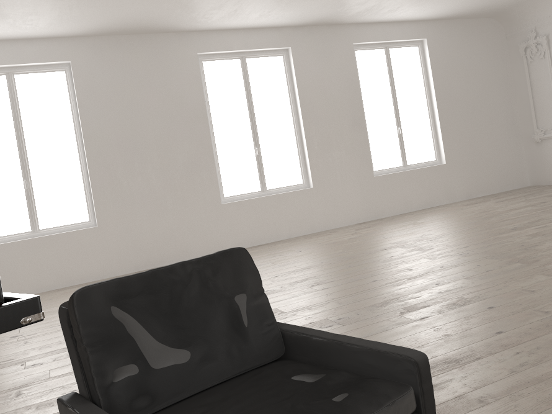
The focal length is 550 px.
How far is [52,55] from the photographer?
8395 millimetres

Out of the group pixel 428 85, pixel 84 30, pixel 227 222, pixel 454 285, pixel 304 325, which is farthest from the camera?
pixel 428 85

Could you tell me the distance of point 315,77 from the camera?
399 inches

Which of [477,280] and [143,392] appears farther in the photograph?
[477,280]

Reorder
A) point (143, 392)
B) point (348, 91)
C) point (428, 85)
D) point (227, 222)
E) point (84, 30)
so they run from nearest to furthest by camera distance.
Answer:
point (143, 392)
point (84, 30)
point (227, 222)
point (348, 91)
point (428, 85)

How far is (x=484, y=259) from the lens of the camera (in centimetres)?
573

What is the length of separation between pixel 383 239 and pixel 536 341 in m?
4.71

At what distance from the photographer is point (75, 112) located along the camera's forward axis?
28.4 feet

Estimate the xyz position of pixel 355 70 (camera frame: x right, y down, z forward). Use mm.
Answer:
(1546, -2646, 10475)

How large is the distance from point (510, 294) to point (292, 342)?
106 inches

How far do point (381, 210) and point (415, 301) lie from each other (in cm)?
617

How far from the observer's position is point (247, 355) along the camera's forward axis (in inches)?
89.3

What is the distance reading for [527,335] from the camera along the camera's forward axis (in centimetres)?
347

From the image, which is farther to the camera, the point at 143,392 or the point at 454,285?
the point at 454,285

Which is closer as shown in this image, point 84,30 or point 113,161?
point 84,30

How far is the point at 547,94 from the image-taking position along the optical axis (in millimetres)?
11312

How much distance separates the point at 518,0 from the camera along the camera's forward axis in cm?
1064

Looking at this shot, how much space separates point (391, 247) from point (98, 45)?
553 centimetres

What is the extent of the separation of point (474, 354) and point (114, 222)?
262 inches

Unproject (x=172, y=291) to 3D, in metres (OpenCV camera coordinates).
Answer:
(-0.41, 0.33, 2.21)

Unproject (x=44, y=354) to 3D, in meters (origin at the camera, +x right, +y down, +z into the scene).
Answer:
(-2.03, 1.28, 4.91)

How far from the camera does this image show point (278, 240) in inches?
388

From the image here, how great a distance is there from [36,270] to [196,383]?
7.06m
